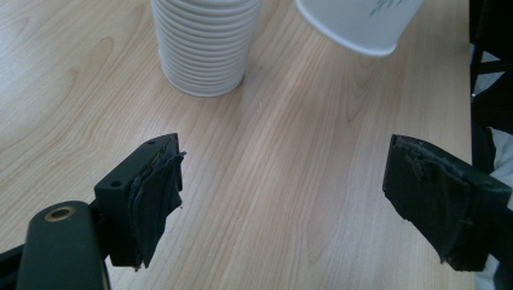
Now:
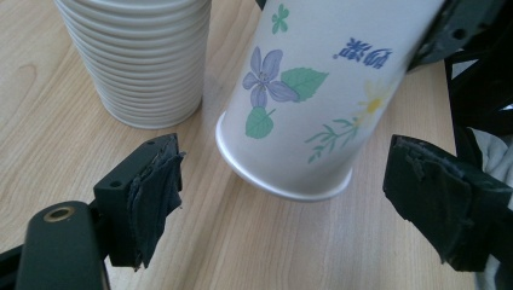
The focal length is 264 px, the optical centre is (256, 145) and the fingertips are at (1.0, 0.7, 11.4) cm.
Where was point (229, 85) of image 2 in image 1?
[267, 67]
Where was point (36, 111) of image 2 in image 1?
[113, 75]
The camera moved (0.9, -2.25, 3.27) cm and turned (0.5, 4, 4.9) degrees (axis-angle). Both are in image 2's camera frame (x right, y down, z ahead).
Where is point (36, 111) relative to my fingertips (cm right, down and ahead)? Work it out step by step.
In image 1: (113, 75)
Lens distortion: small
Without the rotation = (113, 75) rotated by (-0.5, -4, -4.9) degrees = (83, 88)
Shift in x = 83 − 36 = 47 px
Pixels from centre = 83 − 256 = -173 px
Depth = (focal length × move right − pixels from centre × move ahead) ÷ shift = (264 × 0.9 − (-173) × 3.27) ÷ 47 = (237.6 − (-565.71)) ÷ 47 = 803.31 ÷ 47 = 17.1 cm
Right of the camera ≈ -14.4 cm
Down from the camera ≈ -2.2 cm
Offset = (right, down, depth) − fingertips = (-14.4, -2.2, 17.1) − (1.0, 0.7, 11.4) = (-15.4, -2.9, 5.7) cm
Between the fingers? no
